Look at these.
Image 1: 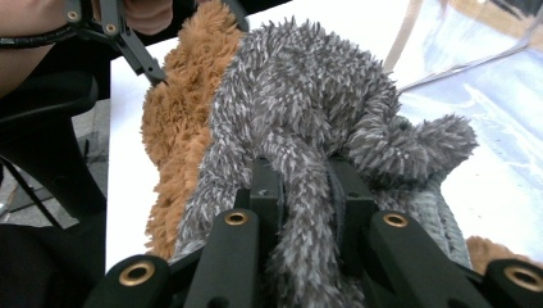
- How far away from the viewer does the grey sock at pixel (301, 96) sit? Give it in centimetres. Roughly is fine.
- ~10cm
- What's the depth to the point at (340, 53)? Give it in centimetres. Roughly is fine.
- ~12cm
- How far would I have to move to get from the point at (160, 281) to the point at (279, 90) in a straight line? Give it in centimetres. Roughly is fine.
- ~7cm
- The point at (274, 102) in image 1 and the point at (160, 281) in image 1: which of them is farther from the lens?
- The point at (274, 102) in image 1
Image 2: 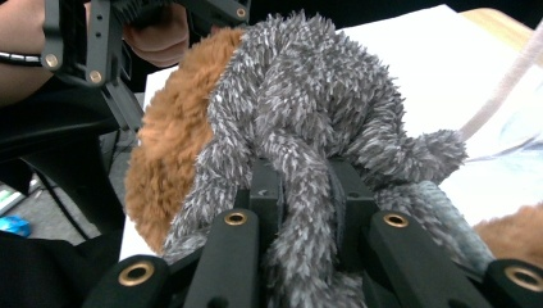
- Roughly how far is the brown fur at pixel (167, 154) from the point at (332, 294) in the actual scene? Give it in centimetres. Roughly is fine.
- ~11cm
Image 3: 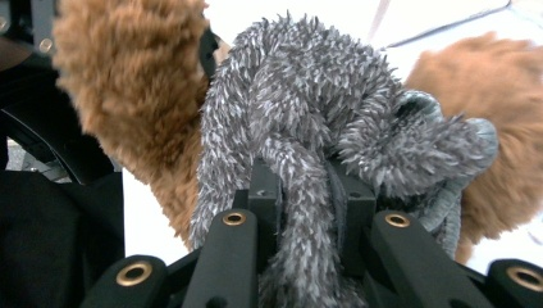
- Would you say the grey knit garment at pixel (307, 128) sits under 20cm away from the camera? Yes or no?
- Yes
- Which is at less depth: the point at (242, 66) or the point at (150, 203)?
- The point at (242, 66)
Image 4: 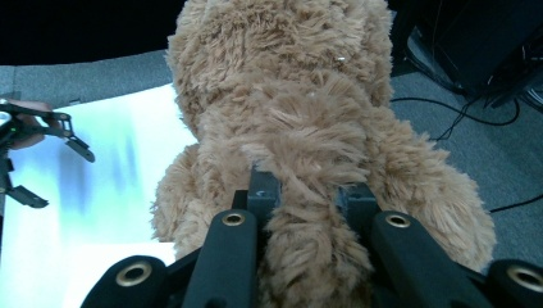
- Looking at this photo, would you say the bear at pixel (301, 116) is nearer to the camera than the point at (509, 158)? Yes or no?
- Yes
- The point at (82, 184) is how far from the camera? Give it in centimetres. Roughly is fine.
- ~46cm
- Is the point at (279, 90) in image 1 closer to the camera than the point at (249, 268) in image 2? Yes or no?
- No
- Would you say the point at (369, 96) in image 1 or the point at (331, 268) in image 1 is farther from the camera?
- The point at (369, 96) in image 1
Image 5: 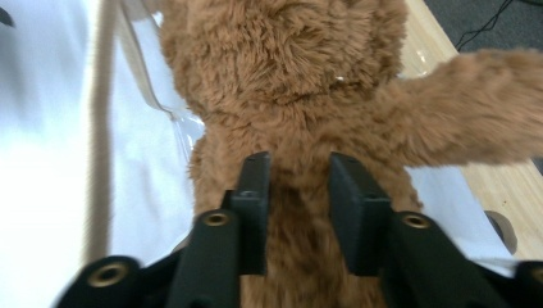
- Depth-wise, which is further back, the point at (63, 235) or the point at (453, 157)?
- The point at (63, 235)
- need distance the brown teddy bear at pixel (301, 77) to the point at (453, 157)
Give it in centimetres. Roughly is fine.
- ~7cm
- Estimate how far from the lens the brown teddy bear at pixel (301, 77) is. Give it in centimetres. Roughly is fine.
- ~11cm
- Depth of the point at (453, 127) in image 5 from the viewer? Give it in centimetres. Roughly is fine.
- ~11cm
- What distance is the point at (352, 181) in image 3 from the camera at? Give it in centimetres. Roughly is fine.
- ~8cm
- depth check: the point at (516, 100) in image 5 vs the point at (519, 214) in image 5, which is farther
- The point at (519, 214) in image 5
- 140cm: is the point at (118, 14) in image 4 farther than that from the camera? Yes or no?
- No
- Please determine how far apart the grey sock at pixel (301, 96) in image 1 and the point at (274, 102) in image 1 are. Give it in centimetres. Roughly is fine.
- ~1cm
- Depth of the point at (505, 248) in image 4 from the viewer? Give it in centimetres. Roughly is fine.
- ~113cm
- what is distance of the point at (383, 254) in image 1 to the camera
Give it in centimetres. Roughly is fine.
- ~6cm
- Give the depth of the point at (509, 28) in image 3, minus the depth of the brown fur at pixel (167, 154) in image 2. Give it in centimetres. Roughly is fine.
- 18cm
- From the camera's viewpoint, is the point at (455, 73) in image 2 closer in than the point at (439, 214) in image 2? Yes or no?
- No
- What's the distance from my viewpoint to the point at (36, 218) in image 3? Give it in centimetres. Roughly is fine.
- ~29cm
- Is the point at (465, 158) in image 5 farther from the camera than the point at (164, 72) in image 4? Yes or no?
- No
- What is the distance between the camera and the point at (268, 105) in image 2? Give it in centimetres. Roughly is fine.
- ~10cm
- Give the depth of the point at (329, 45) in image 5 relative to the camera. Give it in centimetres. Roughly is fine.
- ~11cm
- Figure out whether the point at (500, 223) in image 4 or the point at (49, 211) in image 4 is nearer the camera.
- The point at (49, 211) in image 4
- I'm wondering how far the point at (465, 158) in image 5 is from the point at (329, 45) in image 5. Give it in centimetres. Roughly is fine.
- ~7cm
